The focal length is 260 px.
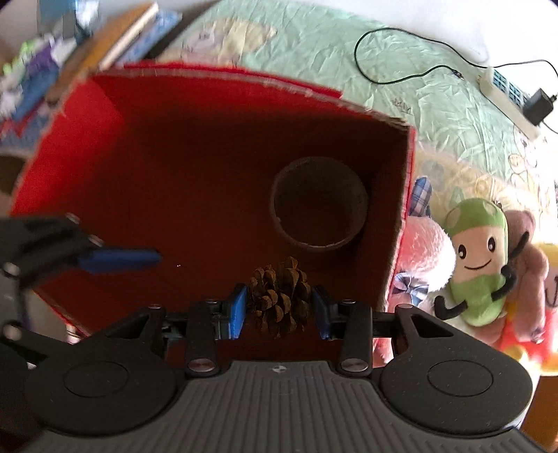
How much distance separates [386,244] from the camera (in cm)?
13.6

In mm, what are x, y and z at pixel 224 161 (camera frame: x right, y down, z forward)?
(-62, -71, 277)

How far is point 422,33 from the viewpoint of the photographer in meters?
0.358

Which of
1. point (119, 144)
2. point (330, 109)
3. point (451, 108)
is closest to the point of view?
point (330, 109)

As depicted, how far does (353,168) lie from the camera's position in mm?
217

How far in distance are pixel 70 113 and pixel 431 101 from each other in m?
0.460

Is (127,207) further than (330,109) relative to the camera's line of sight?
Yes

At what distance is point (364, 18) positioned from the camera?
0.372 m

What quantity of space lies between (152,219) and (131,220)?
2.8 centimetres

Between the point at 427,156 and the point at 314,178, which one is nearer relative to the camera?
the point at 314,178

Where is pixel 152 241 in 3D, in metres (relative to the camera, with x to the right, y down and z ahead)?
(-0.136, 0.016, 0.254)

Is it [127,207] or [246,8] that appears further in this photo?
[246,8]

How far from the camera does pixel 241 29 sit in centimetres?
35.2

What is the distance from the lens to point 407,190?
0.435 feet

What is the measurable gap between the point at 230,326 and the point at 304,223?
174 mm

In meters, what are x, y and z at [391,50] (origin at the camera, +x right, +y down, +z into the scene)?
(0.193, -0.306, 0.345)

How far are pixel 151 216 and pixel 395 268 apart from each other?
24.6 cm

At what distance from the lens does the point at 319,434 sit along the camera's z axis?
3.5 centimetres

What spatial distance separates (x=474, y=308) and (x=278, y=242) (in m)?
0.212

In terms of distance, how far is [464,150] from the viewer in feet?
0.957

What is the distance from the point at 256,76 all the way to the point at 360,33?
0.353m

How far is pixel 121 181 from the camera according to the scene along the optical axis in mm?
270

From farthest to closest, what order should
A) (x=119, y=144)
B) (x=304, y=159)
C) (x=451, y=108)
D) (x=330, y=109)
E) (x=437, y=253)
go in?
(x=451, y=108) → (x=119, y=144) → (x=304, y=159) → (x=437, y=253) → (x=330, y=109)
